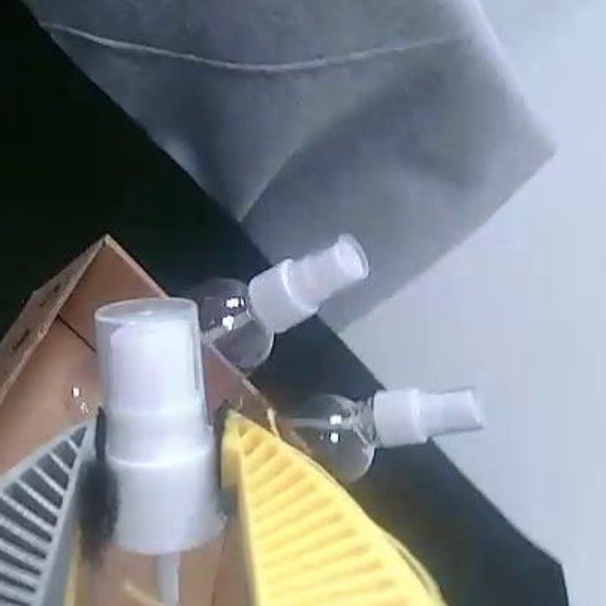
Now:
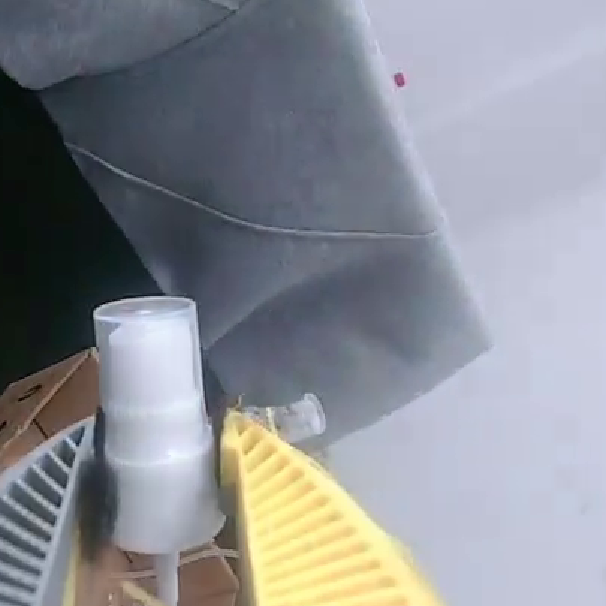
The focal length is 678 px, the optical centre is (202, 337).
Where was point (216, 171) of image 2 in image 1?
[207, 12]
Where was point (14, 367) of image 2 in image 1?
[34, 273]
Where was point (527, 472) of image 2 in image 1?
out of view
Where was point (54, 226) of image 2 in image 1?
[48, 117]
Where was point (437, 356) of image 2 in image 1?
[493, 175]
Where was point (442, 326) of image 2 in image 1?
[494, 140]
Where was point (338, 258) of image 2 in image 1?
[364, 84]
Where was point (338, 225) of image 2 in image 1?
[357, 44]
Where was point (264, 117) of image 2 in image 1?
out of view
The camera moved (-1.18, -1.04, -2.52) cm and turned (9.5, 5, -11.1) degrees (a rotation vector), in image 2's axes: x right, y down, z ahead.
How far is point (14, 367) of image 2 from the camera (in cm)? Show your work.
Same point in image 1: (34, 273)
Lens distortion: small
With the camera's turn undone = (34, 273) rotated by (-9.5, -5, 11.1) degrees = (-24, 347)
Disparity in x = -24 - 14 = -38 px
Pixels from centre = -24 - 202 = -226 px
Depth = (focal length * move right - pixels from centre * move ahead) / disparity = (678 * (-1.18) - (-226) * (-2.52)) / (-38) = (-800.04 - 569.52) / (-38) = -1369.56 / (-38) = 36.0 cm
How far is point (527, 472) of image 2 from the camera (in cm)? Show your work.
Same point in image 1: out of view, so can't triangulate
Depth ≈ 102.2 cm
